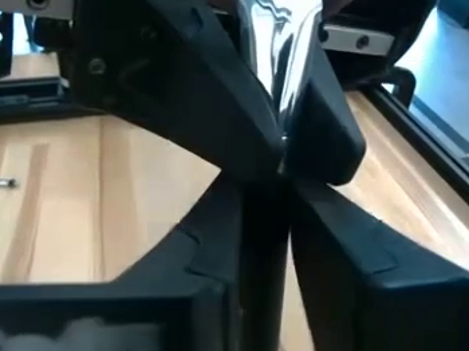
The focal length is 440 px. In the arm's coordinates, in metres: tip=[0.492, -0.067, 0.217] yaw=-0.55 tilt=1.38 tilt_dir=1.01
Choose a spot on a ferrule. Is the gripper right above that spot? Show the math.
Ferrule: pixel (282, 54)
Where the gripper would land: (273, 190)
Offset right in the picture ≈ 0.001 m
Offset up in the picture ≈ 0.012 m
Picture right, in the arm's axes = (cos(yaw), sin(yaw)) = (cos(-0.55), sin(-0.55)) = (0.853, -0.523)
Picture up, in the arm's axes = (-sin(yaw), cos(yaw)) = (0.523, 0.853)
Move = offset right × picture right + offset up × picture up = 0.001 × (0.853, -0.523) + 0.012 × (0.523, 0.853) = (0.007, 0.010) m
Target = tip + move = (0.492, -0.067) + (0.007, 0.010) = (0.499, -0.057) m
Length of the move = √(0.007² + 0.010²) = 0.012 m
Lined up (within 0.02 m)? 0.012 < 0.02, so yes
